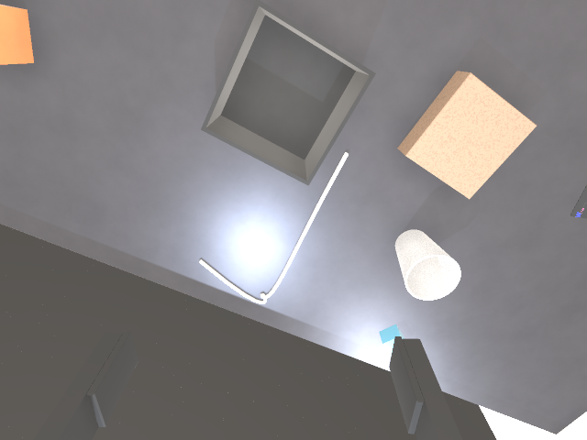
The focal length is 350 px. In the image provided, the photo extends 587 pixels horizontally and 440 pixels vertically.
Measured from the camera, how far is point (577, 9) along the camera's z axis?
407 mm

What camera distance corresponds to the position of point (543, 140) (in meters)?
0.474

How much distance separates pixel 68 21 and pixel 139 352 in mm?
517

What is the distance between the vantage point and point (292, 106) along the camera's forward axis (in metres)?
0.450

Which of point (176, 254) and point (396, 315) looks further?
point (396, 315)

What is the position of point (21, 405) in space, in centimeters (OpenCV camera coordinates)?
(-37.1, 25.4, 47.7)

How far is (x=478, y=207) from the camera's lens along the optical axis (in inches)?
20.36

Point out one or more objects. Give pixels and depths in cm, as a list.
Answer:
- cup [428,271]: 51.5 cm
- bin [285,94]: 44.4 cm
- box [466,134]: 43.1 cm
- block [389,336]: 60.0 cm

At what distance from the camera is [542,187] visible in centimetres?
50.4

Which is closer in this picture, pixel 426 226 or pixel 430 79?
pixel 430 79

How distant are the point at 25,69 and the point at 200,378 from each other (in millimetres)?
543

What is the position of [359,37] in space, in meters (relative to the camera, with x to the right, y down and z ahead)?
(0.079, -0.219, 0.419)

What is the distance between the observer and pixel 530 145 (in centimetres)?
47.7

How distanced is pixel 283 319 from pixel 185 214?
9.73 inches

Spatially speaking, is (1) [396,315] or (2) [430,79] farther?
(1) [396,315]

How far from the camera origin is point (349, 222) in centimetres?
52.7

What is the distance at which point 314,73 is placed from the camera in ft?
1.422

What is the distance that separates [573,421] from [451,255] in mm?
528
